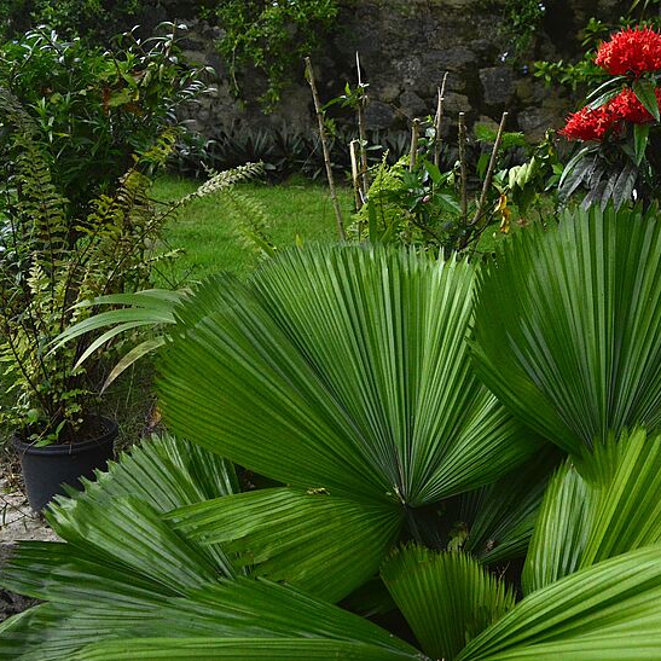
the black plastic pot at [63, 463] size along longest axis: 23 cm
